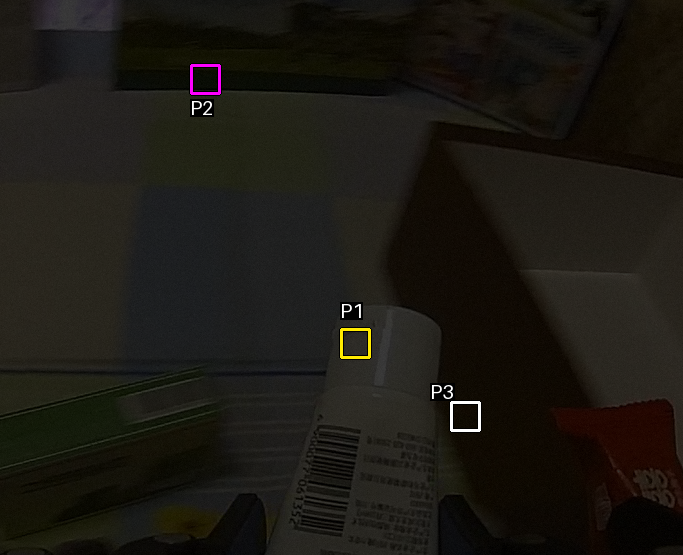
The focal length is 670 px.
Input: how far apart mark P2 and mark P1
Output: Around 49.2 centimeters.
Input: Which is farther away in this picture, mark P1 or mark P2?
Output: Mark P2.
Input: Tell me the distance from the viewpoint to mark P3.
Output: Around 35.5 centimeters.
